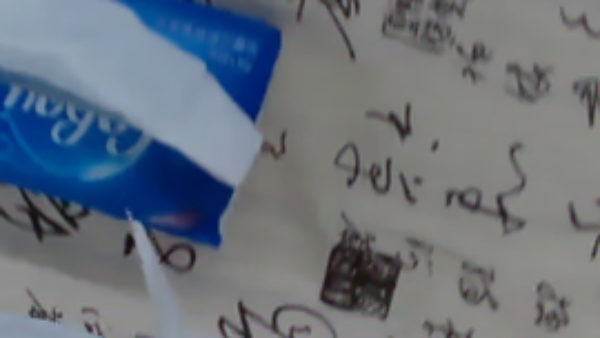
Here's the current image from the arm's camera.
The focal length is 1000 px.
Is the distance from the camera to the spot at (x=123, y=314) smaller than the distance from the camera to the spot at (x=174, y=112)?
no
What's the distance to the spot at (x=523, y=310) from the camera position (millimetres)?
Estimated at 448mm.
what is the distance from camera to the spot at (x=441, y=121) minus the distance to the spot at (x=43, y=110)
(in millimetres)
About 61mm.
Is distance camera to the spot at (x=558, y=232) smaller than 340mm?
no
